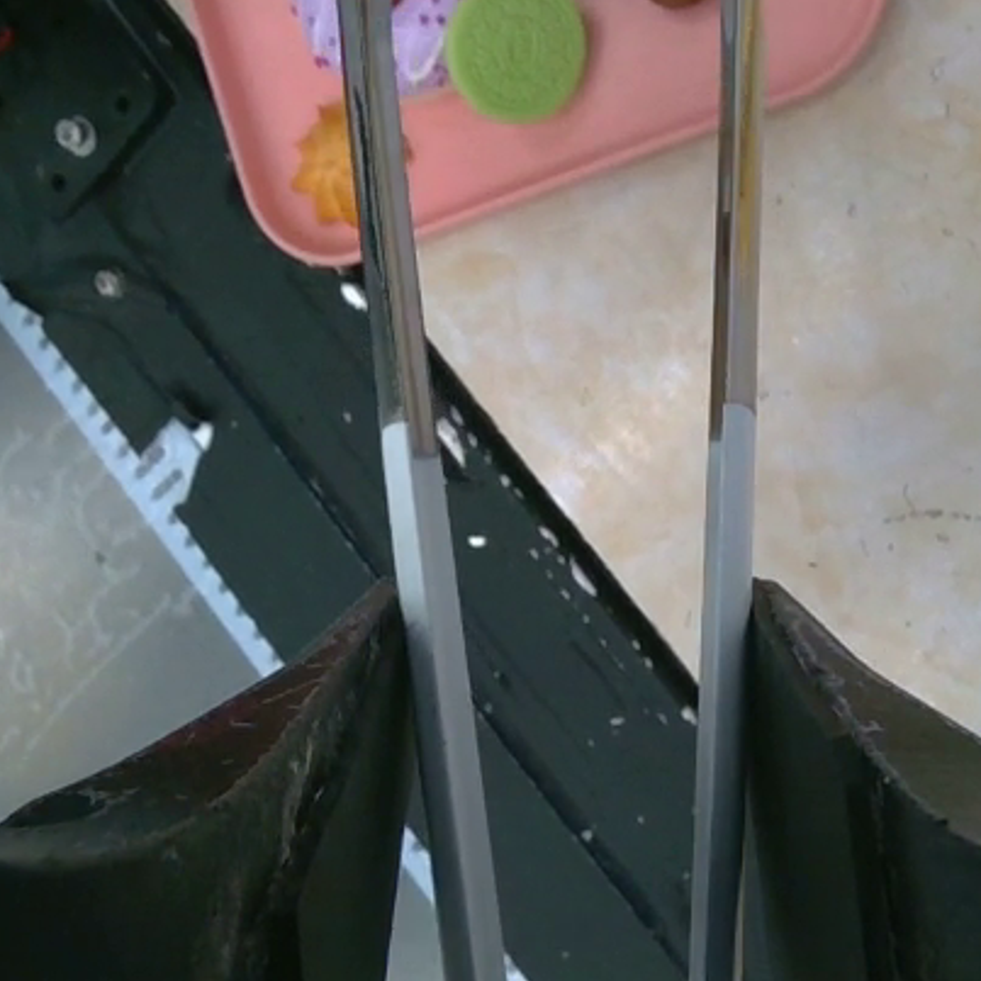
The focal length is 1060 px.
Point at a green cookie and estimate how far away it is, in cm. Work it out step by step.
Location: (517, 30)
Endpoints: (444, 46), (585, 46)
Size in the image = 585 - 444 = 141 px
True size ~ 4.3 cm
Depth = focal length * true size / size in the image = 1060 * 4.3 / 141 = 32.3 cm
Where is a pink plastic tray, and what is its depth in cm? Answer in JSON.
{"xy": [646, 105], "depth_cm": 32.7}
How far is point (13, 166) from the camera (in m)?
0.39
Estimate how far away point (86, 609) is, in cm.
41.2
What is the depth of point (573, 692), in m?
0.36
